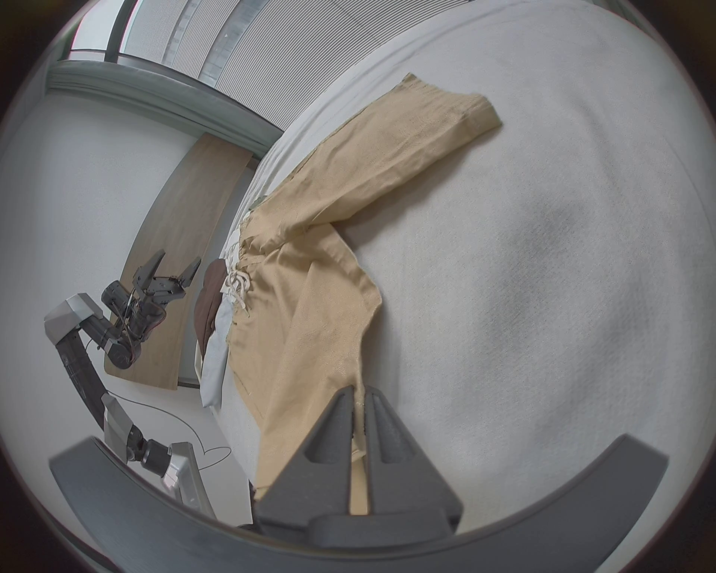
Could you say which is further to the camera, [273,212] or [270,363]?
[273,212]

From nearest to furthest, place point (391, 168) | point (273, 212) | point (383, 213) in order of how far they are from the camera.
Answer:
point (391, 168)
point (383, 213)
point (273, 212)

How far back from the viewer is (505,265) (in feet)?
0.268

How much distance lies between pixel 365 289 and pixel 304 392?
9.4cm

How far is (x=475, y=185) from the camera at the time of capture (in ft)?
0.333

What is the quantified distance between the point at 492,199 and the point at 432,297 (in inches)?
2.70

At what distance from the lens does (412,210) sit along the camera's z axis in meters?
0.134

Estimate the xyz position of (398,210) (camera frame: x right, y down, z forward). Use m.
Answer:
(0.033, -0.060, 0.144)

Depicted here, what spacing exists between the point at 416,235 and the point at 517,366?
9.8 cm

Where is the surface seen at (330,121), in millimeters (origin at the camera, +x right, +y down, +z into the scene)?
(-60, -374, 353)

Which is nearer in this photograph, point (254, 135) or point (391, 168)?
point (391, 168)

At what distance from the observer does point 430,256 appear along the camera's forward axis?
0.116m

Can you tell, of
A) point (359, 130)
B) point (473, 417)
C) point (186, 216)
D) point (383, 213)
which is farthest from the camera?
point (186, 216)

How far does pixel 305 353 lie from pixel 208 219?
1150 mm

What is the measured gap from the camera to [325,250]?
170 mm

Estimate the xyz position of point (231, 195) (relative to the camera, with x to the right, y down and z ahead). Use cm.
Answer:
(-79.0, -57.5, 100.8)

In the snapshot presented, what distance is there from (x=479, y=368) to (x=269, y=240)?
263 mm

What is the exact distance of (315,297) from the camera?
0.165 meters

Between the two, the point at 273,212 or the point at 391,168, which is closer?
the point at 391,168

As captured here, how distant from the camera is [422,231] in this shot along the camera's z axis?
124 millimetres

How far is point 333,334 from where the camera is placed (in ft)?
0.457

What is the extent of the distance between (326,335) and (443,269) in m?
0.094

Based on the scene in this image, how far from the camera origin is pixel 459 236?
0.104m
